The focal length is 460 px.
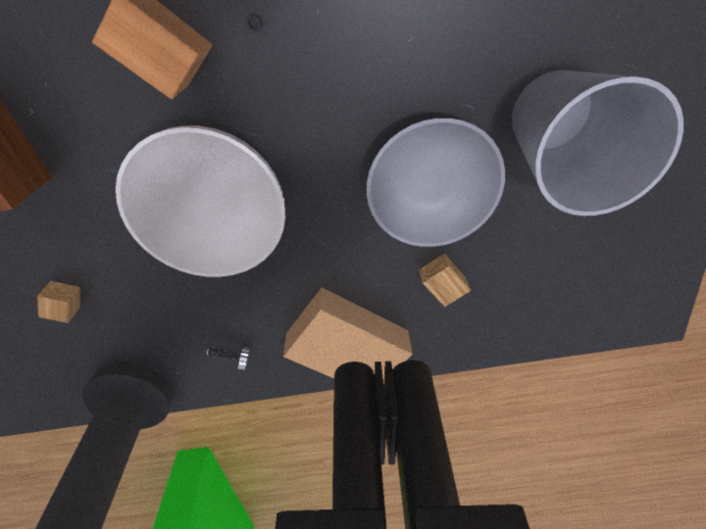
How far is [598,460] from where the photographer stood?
169.0 centimetres

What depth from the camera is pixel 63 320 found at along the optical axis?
0.42 m

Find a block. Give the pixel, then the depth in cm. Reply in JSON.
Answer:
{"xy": [152, 43], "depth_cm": 27.9}

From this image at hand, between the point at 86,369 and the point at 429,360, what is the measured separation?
1.211 feet

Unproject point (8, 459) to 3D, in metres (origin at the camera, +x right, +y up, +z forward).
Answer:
(-1.190, -0.676, 1.577)

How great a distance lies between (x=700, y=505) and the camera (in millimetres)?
1894

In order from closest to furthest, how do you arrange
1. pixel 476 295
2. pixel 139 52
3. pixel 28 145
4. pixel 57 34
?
1. pixel 139 52
2. pixel 57 34
3. pixel 28 145
4. pixel 476 295

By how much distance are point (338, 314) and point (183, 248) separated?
0.15m

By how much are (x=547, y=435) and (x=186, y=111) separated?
1.65 metres

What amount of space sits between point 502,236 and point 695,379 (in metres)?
1.47

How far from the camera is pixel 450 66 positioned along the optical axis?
1.084 ft

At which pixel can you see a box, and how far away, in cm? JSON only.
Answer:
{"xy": [343, 336], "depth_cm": 42.6}

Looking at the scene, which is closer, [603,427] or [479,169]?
[479,169]

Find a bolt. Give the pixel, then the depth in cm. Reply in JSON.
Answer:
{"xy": [230, 355], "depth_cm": 46.5}

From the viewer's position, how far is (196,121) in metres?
0.35

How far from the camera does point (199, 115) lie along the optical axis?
344mm

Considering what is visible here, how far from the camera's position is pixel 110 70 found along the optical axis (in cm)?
32.5

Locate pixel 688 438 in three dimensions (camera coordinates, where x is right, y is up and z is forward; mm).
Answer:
(1198, -621, 1629)

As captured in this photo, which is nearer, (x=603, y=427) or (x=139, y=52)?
(x=139, y=52)

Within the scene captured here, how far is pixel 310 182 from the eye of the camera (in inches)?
14.86

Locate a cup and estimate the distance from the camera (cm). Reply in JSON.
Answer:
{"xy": [596, 137], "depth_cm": 34.0}

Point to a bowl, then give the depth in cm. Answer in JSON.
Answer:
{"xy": [201, 201], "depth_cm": 37.9}
